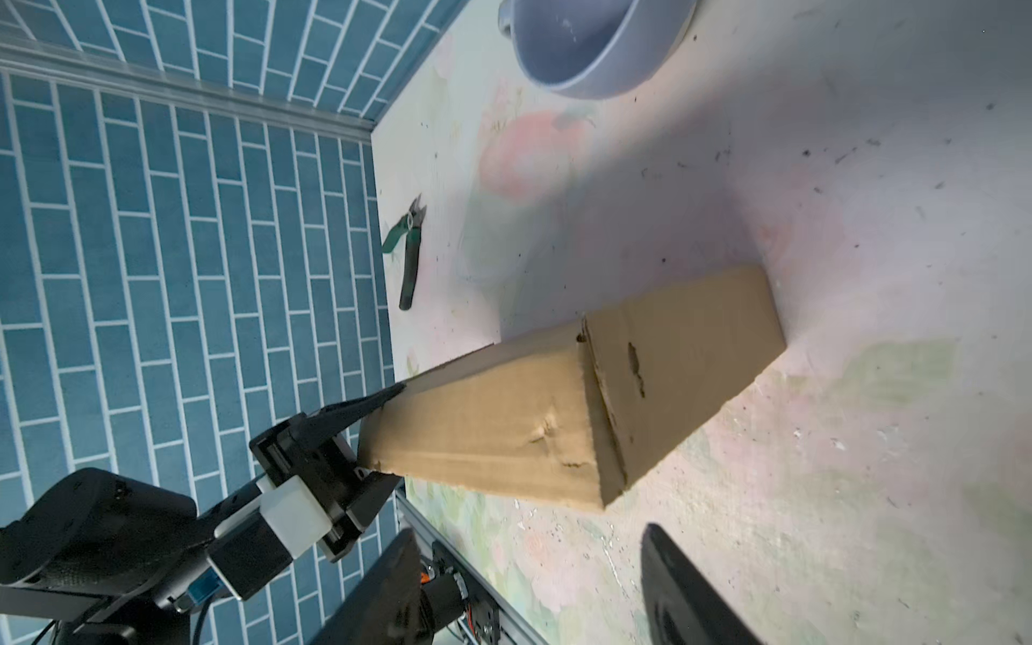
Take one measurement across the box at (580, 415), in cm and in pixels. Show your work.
Actual span ≈ 23.2 cm
Opposite edges: (402, 475), (784, 347)
Span in the image = √((784 − 402)² + (475 − 347)²) = 403 px
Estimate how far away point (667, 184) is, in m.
0.260
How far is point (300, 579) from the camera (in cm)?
72.6
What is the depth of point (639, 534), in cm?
30.8
